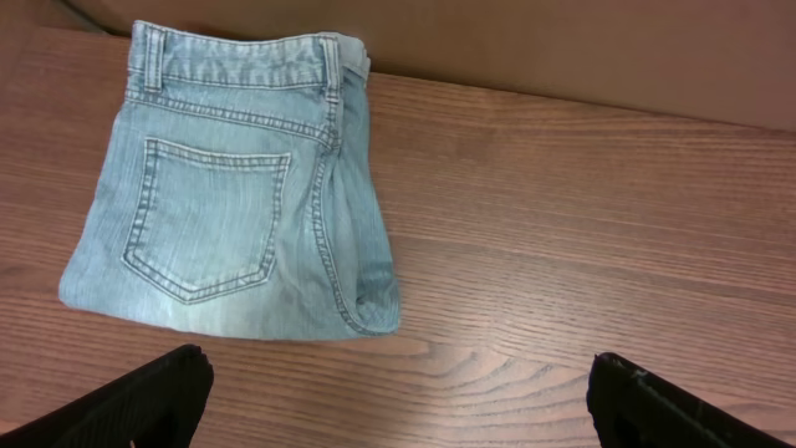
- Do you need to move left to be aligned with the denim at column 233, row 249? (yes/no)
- yes
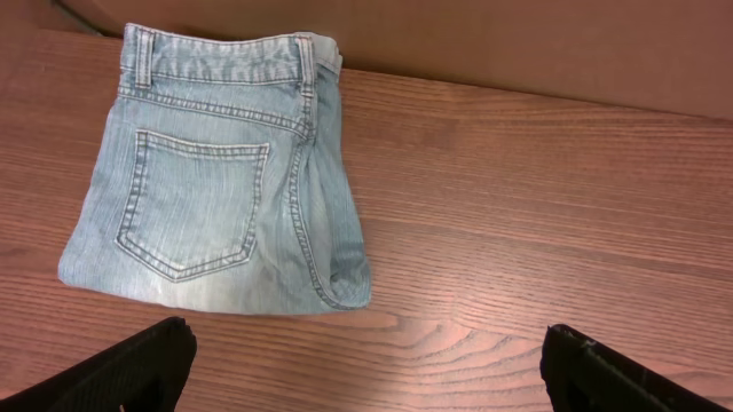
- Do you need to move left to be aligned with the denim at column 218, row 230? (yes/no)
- yes
